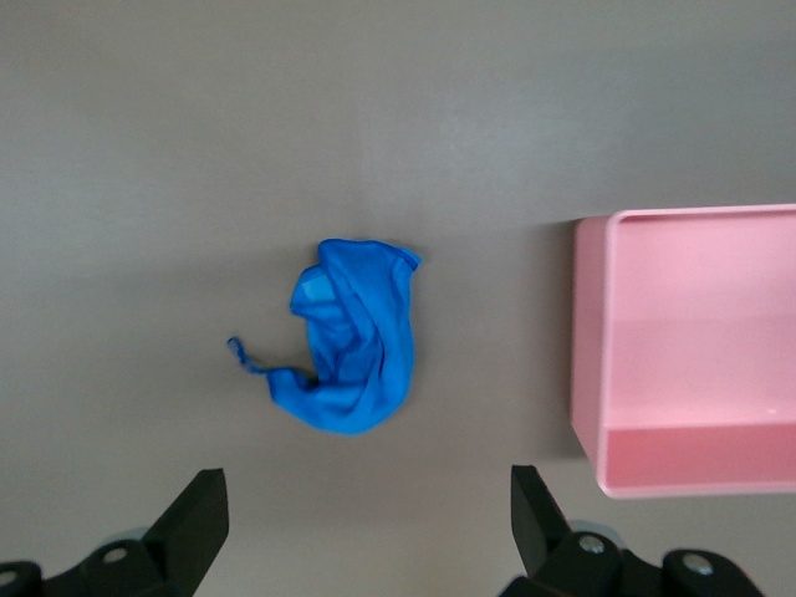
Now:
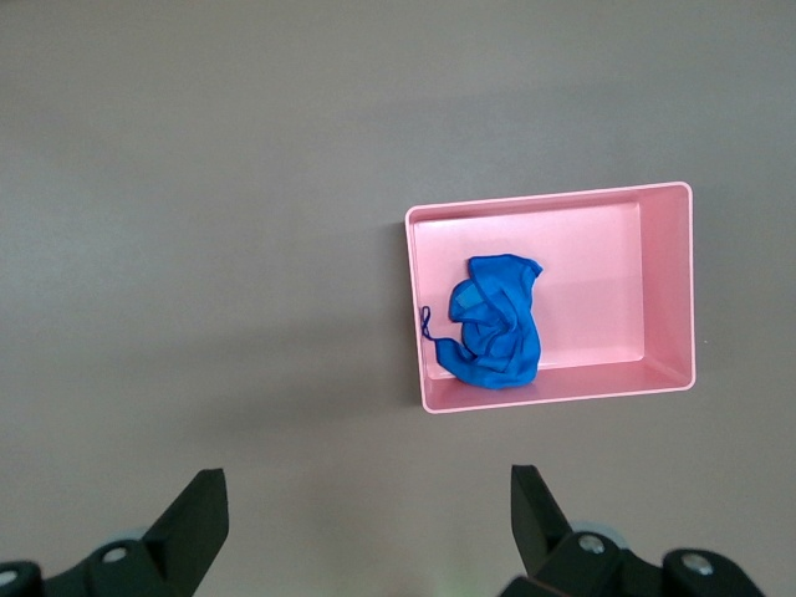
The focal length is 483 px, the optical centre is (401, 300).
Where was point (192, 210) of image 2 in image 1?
[268, 196]
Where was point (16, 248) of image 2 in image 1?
[19, 237]
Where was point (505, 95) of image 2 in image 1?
[736, 48]
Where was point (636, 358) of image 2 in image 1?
out of view
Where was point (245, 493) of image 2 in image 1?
[321, 566]
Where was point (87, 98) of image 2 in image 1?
[120, 24]
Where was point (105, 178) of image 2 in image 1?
[144, 144]
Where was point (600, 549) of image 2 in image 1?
on the gripper
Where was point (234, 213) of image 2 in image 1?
[328, 202]
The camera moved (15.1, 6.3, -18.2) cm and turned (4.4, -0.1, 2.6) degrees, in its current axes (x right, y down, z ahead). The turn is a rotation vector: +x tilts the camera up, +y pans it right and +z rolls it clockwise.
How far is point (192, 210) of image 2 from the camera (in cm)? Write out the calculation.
In image 1: (268, 196)
Lens distortion: small
Without the rotation = (268, 196) rotated by (-4.4, 0.1, -2.6) degrees = (267, 240)
Shift in x = 267 − 192 = 75 px
Pixels from centre = 267 − 401 = -134 px
Depth = (focal length × move right − pixels from centre × move ahead) / shift = (483 × 15.1 − (-134) × (-18.2)) / 75 = (7293.3 − 2438.8) / 75 = 4854.5 / 75 = 64.7 cm
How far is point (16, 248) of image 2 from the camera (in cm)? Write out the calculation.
In image 1: (19, 237)
Lens distortion: small
Without the rotation = (19, 237) rotated by (-4.4, 0.1, -2.6) degrees = (21, 292)
Shift in y = 292 − 248 = 44 px
Pixels from centre = 292 − 300 = -8 px
Depth = (focal length × move down − pixels from centre × move ahead) / shift = (483 × 6.3 − (-8) × (-18.2)) / 44 = (3042.9 − 145.6) / 44 = 2897.3 / 44 = 65.8 cm
